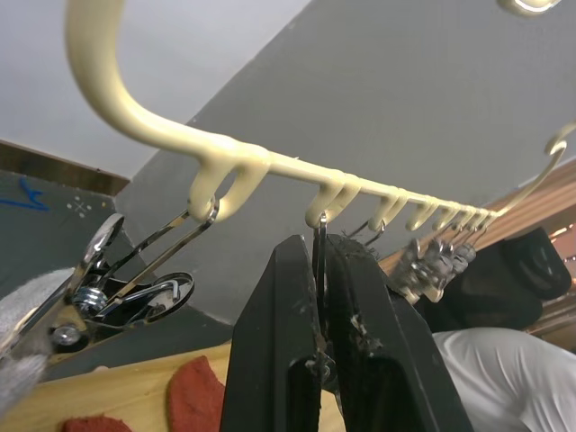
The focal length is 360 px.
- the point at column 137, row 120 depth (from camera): 75 mm
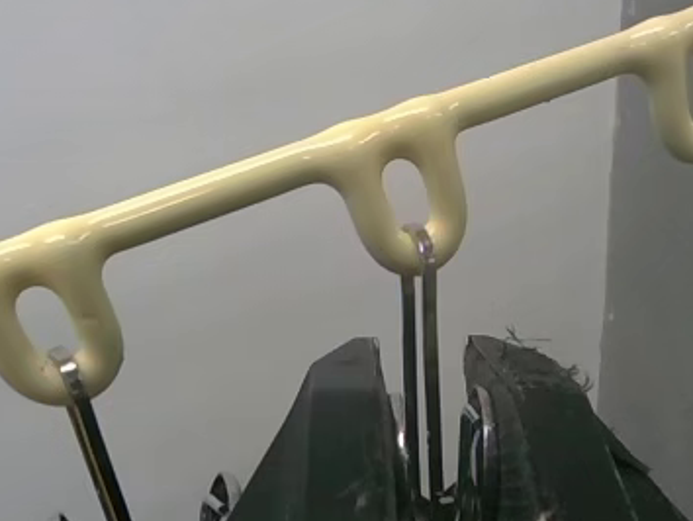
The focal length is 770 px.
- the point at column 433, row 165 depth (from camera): 106 mm
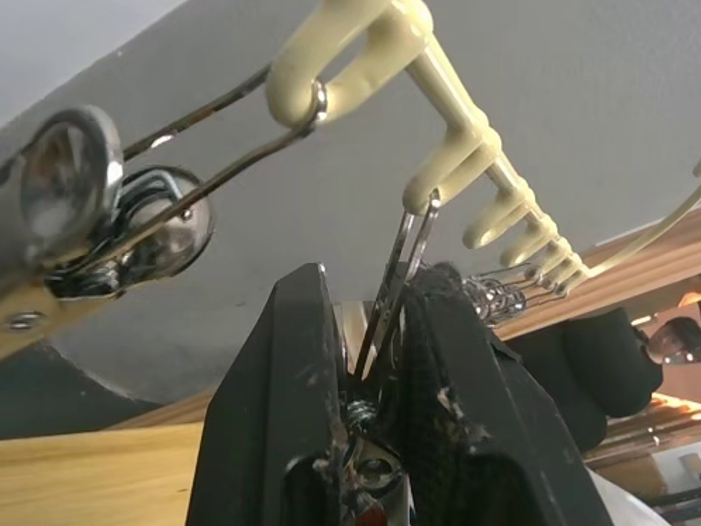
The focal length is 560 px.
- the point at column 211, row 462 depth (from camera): 61 mm
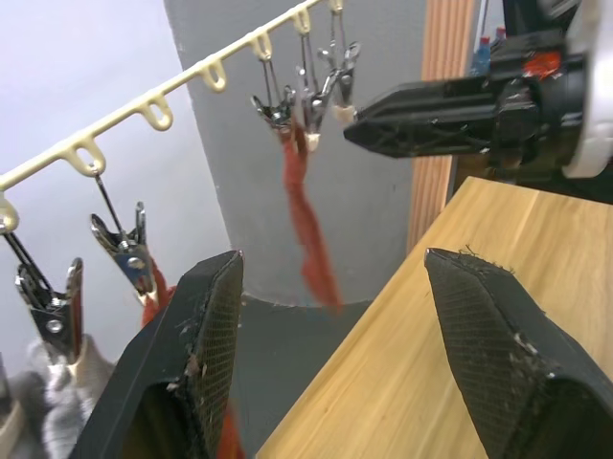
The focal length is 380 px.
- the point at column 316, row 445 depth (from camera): 265 mm
